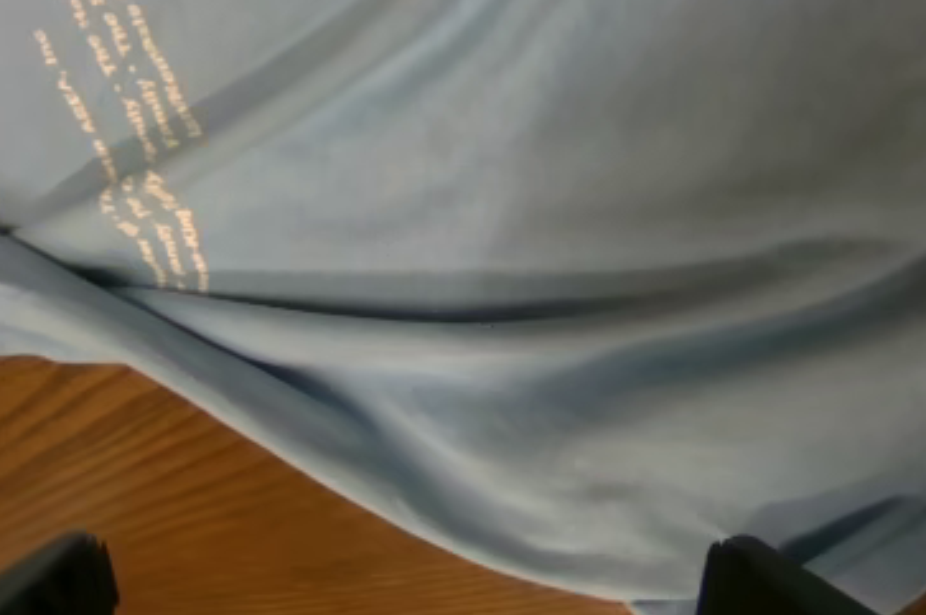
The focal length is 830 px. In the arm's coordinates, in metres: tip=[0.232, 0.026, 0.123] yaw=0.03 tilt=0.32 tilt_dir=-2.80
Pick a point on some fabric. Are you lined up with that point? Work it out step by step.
Fabric: at (619, 166)
Where the gripper would land: (571, 158)
Gap right in the picture ≈ 0.012 m
Gap up in the picture ≈ 0.000 m
Picture right, in the arm's axes = (cos(yaw), sin(yaw)) = (cos(0.03), sin(0.03)) = (1.000, 0.030)
Picture up, in the arm's axes = (-sin(yaw), cos(yaw)) = (-0.030, 1.000)
Move = gap right × picture right + gap up × picture up = 0.012 × (1.000, 0.030) + 0.000 × (-0.030, 1.000) = (0.012, 0.000) m
New position = tip + move = (0.232, 0.026) + (0.012, 0.000) = (0.244, 0.026) m
Distance to move = √(0.012² + 0.000²) = 0.012 m
Lined up (within 0.02 m)? 0.012 < 0.02, so yes
